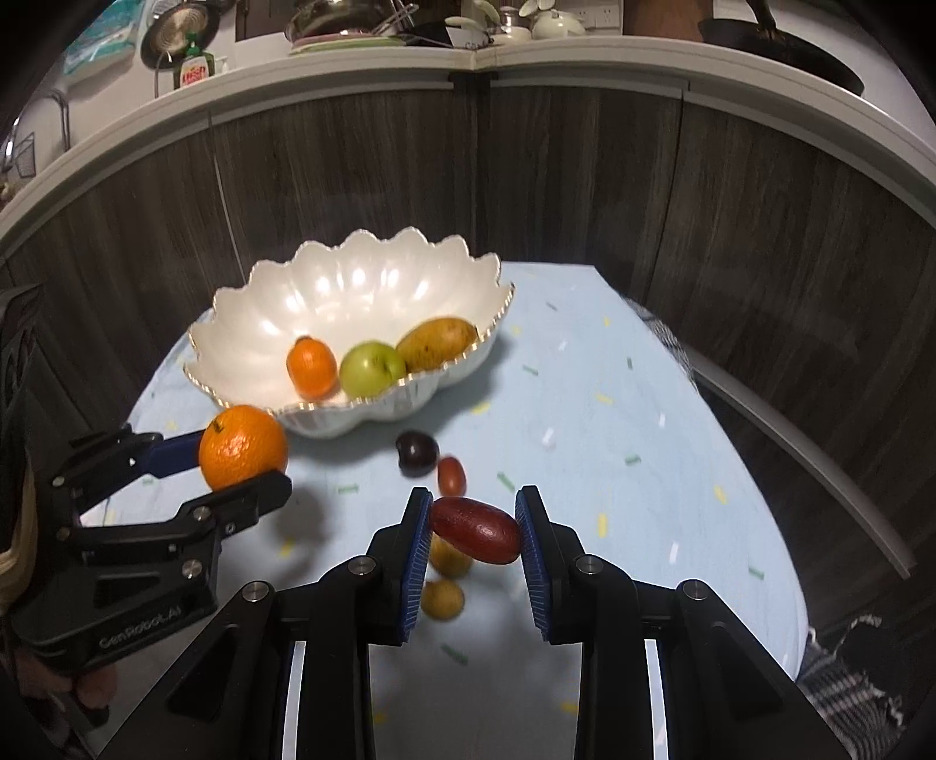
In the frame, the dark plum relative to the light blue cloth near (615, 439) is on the left.
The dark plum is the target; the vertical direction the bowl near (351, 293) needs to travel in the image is down.
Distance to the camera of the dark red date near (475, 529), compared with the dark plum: closer.
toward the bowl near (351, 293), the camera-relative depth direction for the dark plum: farther
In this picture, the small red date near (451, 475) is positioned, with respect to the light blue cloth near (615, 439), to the left.
